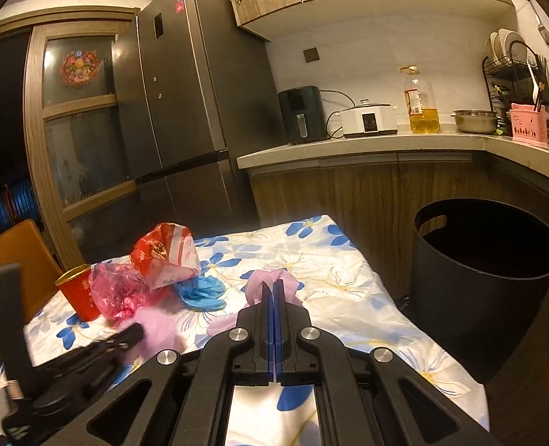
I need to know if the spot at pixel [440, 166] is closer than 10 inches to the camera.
nope
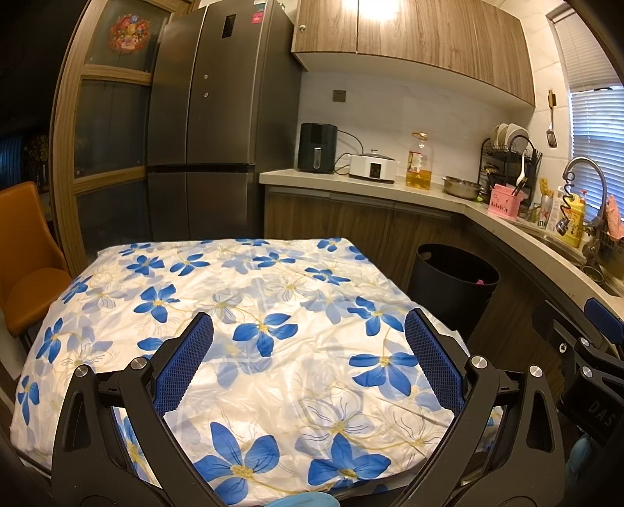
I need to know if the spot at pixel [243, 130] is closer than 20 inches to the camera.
nope
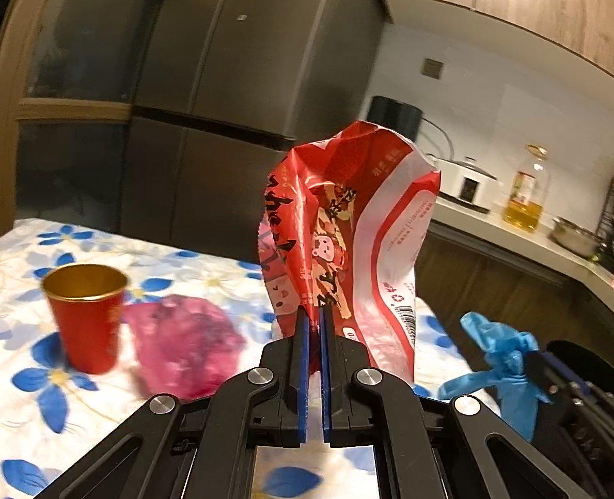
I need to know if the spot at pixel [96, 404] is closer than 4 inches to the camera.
nope
